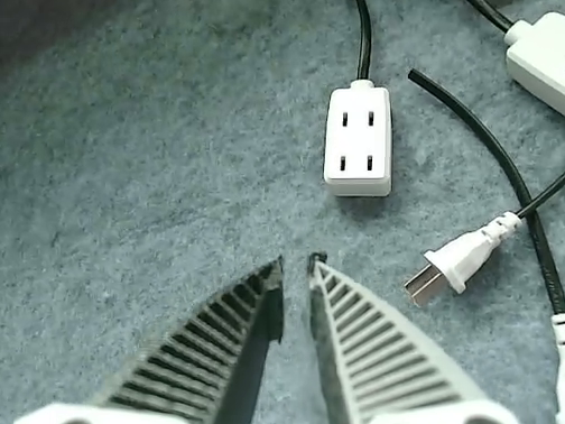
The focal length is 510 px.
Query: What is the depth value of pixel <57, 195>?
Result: 0.333 m
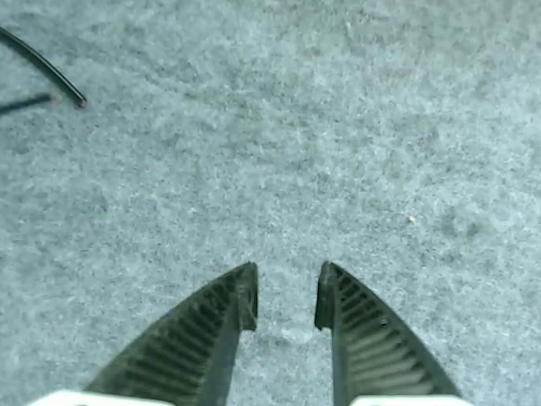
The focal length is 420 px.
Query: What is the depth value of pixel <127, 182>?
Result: 0.184 m
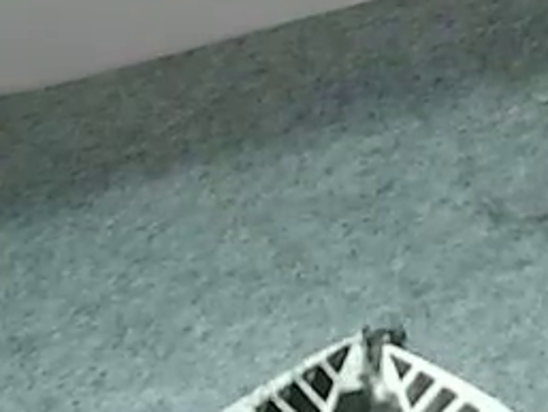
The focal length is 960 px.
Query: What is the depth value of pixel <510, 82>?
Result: 0.368 m
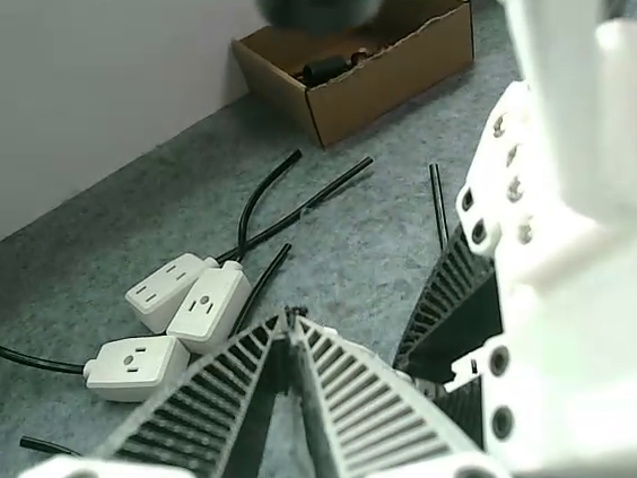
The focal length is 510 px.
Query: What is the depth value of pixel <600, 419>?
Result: 0.071 m
